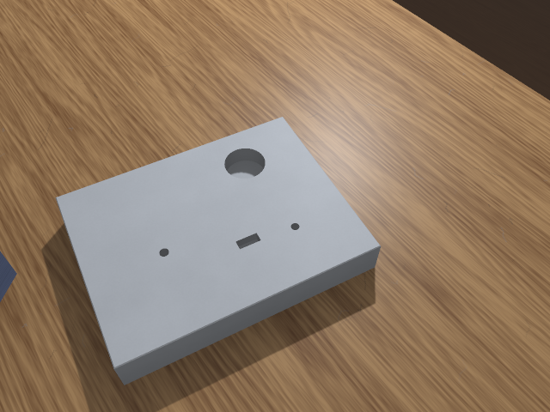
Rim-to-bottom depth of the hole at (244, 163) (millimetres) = 11
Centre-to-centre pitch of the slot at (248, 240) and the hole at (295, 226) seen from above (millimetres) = 26
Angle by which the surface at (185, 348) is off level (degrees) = 90
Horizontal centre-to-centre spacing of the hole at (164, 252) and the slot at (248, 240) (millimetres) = 43
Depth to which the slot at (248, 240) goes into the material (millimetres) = 6
